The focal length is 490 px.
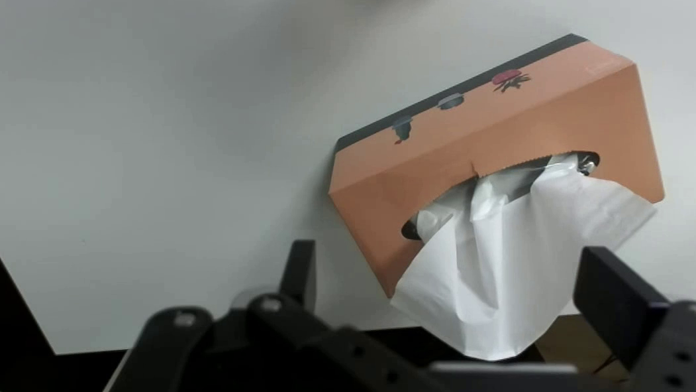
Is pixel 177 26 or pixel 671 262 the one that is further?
pixel 671 262

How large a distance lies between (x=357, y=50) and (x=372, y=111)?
0.196ft

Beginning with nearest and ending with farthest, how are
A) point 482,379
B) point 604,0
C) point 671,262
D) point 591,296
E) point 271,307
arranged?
point 482,379 < point 271,307 < point 591,296 < point 604,0 < point 671,262

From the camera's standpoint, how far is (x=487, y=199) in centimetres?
36.8

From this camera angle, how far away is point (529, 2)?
429 mm

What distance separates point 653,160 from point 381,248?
0.22 meters

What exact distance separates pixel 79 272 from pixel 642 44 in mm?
654

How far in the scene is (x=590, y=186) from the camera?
1.045ft

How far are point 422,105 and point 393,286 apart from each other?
17.2 cm

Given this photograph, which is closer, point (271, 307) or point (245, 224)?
point (271, 307)

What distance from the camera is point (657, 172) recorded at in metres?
0.36

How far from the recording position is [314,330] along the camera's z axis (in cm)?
10.2

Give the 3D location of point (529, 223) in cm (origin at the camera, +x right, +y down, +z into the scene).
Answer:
(12.8, 2.0, 33.9)

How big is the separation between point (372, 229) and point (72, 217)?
36.7 cm

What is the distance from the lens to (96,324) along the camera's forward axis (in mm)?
632

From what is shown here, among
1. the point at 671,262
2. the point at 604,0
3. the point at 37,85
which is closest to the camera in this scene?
the point at 604,0

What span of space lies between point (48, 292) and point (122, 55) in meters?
0.33

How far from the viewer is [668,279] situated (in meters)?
0.56

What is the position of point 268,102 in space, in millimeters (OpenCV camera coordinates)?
(-78, -92, 483)

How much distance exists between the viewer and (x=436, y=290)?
310 mm

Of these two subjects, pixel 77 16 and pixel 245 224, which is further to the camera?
pixel 245 224

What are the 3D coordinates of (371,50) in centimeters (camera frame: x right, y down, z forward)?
(2.2, -13.6, 45.5)

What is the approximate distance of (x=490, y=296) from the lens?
0.31m
